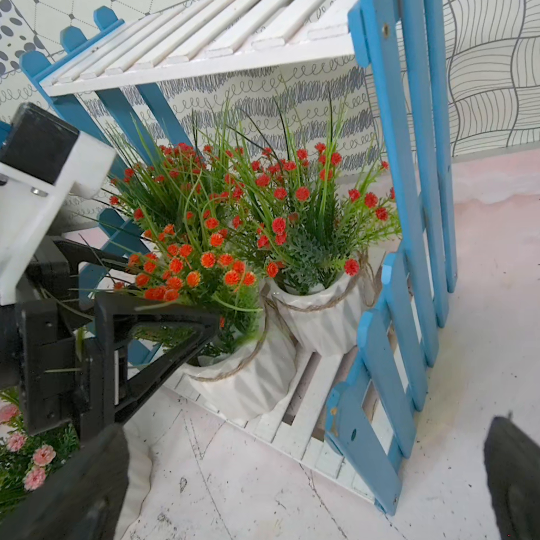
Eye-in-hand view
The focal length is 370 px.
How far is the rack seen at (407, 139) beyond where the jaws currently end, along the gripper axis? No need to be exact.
125mm

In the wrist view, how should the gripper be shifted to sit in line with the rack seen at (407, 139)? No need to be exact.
52mm to the right and 45mm up

